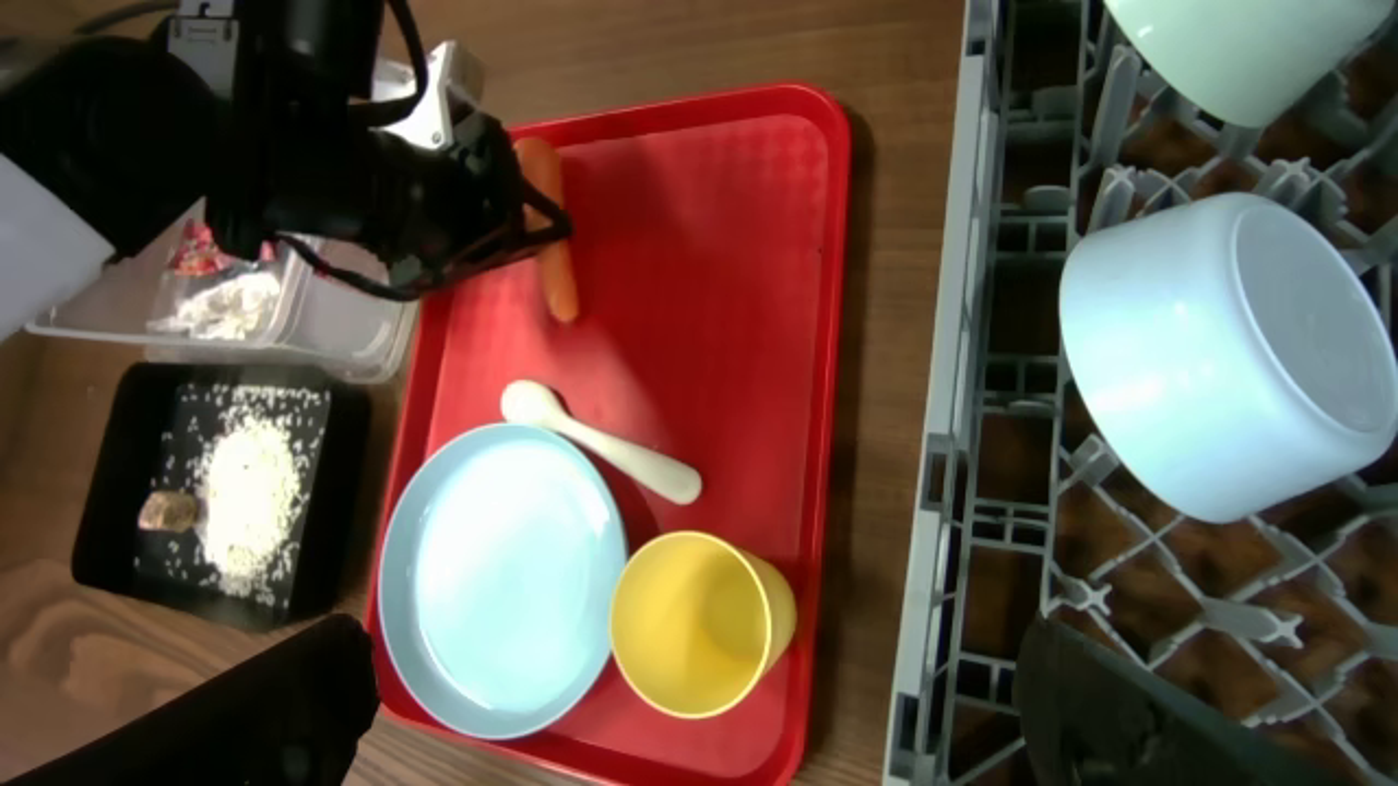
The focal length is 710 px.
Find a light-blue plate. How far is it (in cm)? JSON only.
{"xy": [503, 560], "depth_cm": 44.8}
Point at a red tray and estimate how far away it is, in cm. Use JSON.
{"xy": [706, 177], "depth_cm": 44.9}
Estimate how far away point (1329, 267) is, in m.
0.241
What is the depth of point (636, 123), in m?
0.470
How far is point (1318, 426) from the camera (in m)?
0.208
